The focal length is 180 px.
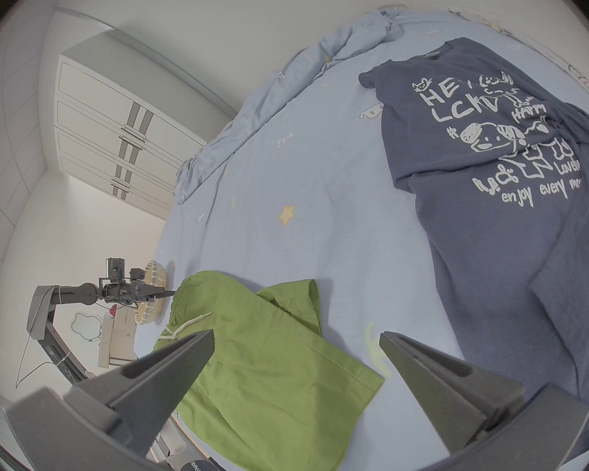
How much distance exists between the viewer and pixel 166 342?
34.4cm

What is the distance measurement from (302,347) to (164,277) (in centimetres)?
65.8

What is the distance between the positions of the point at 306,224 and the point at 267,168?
0.750 ft

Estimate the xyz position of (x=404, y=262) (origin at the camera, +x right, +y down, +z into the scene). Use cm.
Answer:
(10.3, 2.4, 15.3)

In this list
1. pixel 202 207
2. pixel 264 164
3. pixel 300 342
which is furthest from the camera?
pixel 202 207

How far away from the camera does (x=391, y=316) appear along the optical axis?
5.55 inches

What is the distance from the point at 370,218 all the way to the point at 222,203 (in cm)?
44.5

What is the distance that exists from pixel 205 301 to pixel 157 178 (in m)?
1.794

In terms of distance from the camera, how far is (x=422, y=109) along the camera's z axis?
0.188 meters

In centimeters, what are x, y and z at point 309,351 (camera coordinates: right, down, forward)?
(1.6, 11.7, 16.2)

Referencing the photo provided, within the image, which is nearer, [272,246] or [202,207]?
[272,246]

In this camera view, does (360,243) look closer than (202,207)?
Yes

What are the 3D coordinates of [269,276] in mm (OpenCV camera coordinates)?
(-37, 60, 262)

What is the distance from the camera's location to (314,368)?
14.9 cm

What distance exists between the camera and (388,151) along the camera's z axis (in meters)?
0.212

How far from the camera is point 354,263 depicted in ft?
0.616

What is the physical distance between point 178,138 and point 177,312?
1353 mm

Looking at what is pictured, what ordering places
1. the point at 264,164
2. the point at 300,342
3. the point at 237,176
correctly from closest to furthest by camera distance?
the point at 300,342 → the point at 264,164 → the point at 237,176

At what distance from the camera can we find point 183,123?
107.9cm

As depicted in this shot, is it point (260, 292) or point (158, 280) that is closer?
point (260, 292)

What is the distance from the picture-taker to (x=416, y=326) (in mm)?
123

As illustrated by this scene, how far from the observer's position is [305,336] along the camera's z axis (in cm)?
17.2

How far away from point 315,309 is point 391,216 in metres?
0.130
